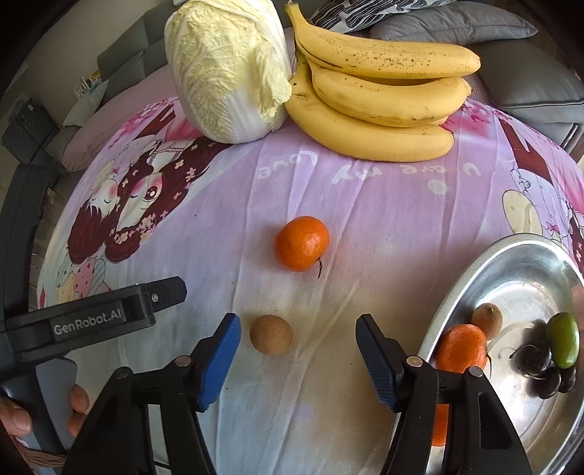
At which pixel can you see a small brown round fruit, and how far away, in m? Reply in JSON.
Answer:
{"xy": [271, 334], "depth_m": 0.123}

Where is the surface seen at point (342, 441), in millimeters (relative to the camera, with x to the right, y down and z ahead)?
(29, 114, 103)

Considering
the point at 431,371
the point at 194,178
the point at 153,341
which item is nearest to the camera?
the point at 431,371

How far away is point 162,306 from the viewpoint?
0.120 m

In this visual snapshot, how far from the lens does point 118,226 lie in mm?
217

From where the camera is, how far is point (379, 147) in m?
0.163

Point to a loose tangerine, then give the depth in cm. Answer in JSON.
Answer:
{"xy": [302, 242], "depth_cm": 13.1}

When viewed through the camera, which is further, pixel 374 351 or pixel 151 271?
pixel 151 271

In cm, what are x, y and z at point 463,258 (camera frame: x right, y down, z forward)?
(11.9, 0.1, 12.7)

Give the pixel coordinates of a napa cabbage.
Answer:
[226, 65]

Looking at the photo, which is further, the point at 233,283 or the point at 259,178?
the point at 259,178

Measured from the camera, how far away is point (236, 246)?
6.57 inches

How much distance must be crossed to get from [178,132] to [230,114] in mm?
164

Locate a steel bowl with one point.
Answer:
(518,263)

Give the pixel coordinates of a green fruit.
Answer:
[563,339]

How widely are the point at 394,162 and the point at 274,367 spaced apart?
0.623 ft

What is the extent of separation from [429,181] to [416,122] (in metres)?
0.052

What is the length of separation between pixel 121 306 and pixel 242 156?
181mm

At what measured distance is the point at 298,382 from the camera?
12.4cm

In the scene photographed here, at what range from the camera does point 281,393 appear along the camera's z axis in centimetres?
12.3

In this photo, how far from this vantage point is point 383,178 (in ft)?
0.546

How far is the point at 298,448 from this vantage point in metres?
0.105
